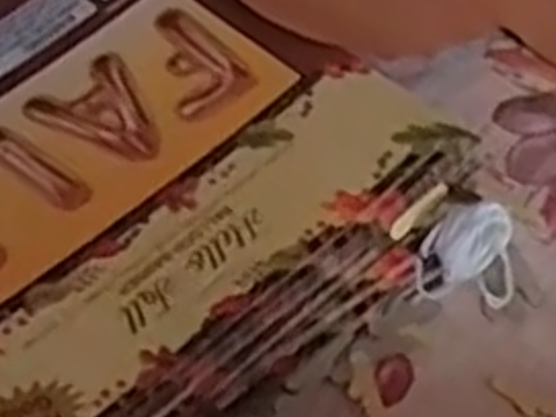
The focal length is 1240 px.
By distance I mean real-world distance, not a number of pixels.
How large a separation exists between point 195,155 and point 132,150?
0.074 feet

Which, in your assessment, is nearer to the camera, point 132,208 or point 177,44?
point 132,208

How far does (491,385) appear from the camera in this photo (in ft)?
1.344

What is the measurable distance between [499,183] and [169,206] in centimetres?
12.8

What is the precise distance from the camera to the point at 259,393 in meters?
0.399

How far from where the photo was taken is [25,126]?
1.436 feet

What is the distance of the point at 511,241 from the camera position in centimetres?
44.5

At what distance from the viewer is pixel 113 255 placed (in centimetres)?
40.5

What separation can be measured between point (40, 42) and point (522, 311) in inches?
7.92

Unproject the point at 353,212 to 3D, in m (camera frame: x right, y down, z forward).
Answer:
(0.026, 0.001, 0.420)

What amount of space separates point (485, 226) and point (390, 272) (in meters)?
0.036

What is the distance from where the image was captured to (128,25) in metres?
0.468

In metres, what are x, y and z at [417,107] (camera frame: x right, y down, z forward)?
(0.050, -0.036, 0.449)

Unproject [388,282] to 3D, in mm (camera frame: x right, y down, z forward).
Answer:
(38, 25, 424)

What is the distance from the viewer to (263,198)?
422mm

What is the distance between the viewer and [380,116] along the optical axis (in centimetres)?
44.3

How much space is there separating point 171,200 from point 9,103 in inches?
2.86

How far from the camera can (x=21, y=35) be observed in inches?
18.28

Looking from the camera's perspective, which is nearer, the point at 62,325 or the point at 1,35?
the point at 62,325

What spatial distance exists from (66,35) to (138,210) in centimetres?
8.7
